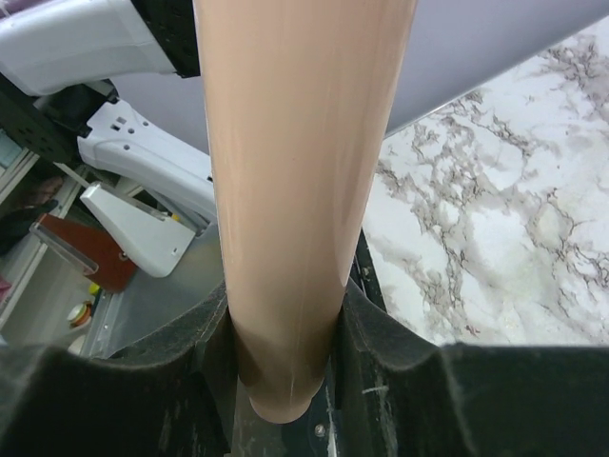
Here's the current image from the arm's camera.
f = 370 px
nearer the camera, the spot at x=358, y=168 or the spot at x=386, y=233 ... The spot at x=358, y=168
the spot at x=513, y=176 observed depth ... 443 mm
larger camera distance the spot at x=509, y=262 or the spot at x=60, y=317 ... The spot at x=60, y=317
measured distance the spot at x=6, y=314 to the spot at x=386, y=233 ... 1853 mm
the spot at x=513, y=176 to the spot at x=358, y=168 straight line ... 443 mm
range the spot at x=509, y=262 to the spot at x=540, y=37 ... 421 mm
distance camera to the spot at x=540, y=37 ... 580 mm
